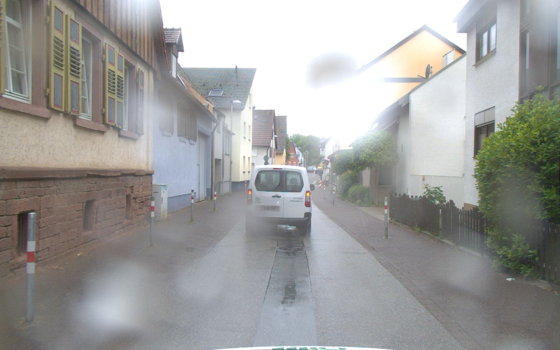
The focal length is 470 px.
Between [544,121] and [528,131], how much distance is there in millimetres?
256

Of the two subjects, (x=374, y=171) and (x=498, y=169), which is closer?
(x=498, y=169)

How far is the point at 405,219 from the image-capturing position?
13870 millimetres

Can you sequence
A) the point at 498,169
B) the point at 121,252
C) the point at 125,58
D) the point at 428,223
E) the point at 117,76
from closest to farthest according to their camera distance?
the point at 498,169 → the point at 121,252 → the point at 117,76 → the point at 125,58 → the point at 428,223

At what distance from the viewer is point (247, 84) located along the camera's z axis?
137ft

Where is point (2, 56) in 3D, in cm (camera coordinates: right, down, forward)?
(-336, -131, 561)

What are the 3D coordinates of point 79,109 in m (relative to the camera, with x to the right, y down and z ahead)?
(-3.41, -0.99, 7.83)

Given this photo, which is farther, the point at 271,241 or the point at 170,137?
the point at 170,137

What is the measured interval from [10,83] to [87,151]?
8.21ft

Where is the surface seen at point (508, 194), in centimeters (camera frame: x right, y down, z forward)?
(336, 33, 707)

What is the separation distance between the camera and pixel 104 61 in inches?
360

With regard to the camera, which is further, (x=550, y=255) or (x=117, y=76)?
(x=117, y=76)

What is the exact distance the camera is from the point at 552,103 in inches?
286

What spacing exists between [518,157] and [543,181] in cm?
47

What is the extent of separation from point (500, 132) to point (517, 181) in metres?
0.98

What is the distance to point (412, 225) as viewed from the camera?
530 inches

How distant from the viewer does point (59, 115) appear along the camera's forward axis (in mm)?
7284

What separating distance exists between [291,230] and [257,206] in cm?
105

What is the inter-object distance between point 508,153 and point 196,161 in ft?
55.9

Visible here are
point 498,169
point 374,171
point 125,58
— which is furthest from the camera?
point 374,171

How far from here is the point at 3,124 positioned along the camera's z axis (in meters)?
5.72

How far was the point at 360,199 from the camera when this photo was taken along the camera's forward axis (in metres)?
26.5

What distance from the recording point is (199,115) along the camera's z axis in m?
23.1
